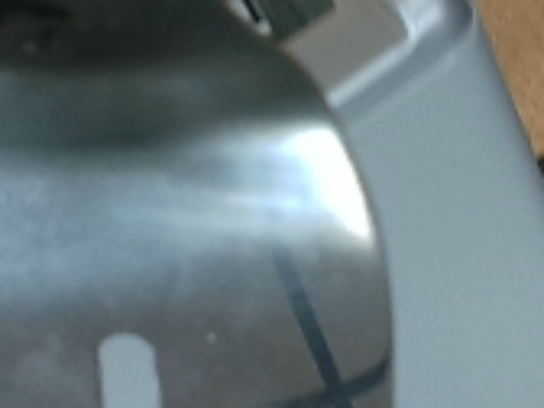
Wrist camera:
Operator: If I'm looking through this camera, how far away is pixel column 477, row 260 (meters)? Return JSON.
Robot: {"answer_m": 0.298}
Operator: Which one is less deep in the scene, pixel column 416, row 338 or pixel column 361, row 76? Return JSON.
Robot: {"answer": "pixel column 361, row 76"}
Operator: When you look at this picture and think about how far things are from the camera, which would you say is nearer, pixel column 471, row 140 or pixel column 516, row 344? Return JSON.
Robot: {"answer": "pixel column 471, row 140"}
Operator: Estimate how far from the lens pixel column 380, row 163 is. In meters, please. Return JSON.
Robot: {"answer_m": 0.260}
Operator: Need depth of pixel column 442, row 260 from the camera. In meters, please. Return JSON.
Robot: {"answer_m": 0.291}
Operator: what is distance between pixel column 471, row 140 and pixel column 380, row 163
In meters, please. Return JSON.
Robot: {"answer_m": 0.028}
